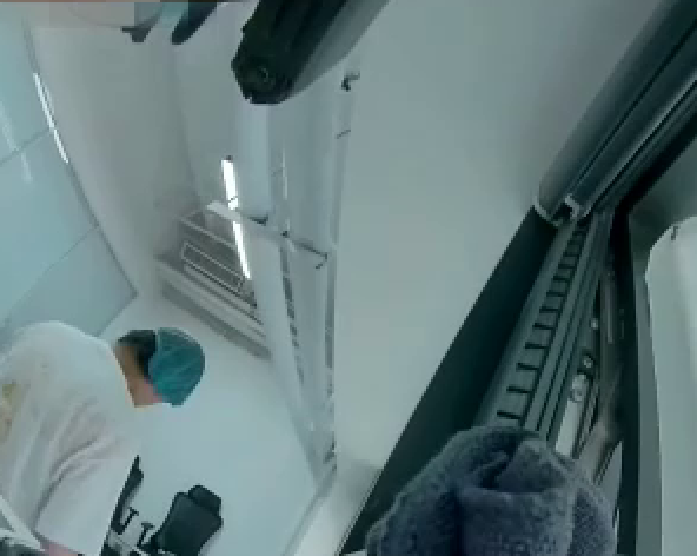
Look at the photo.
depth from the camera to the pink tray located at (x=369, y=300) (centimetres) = No pink tray in view.
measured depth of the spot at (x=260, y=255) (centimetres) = 133.5
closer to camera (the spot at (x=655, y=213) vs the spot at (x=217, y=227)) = spot at (x=655, y=213)
